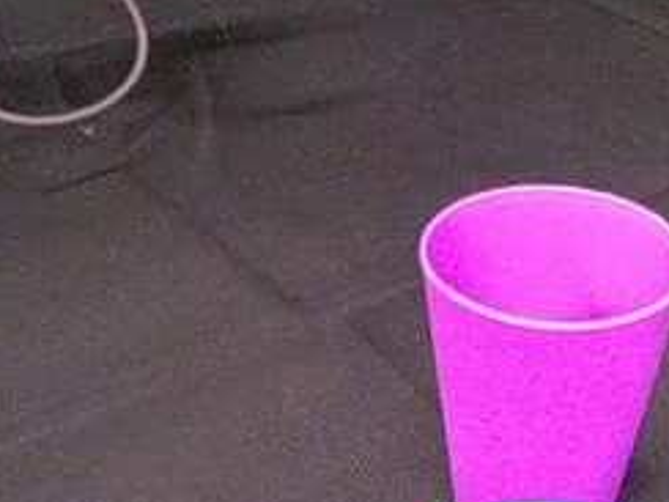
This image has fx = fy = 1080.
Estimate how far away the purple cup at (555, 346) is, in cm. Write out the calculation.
Real size: about 5.5 cm
Opposite edges: (430, 349), (666, 345)
Size in the image = sqrt((666 - 430)^2 + (349 - 345)^2) = 236 px
Distance from the camera = focal length * real size / size in the image = 1080 * 5.5 / 236 = 25.2 cm
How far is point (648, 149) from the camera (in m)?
0.481
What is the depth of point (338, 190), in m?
0.444
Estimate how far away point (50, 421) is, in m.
0.327
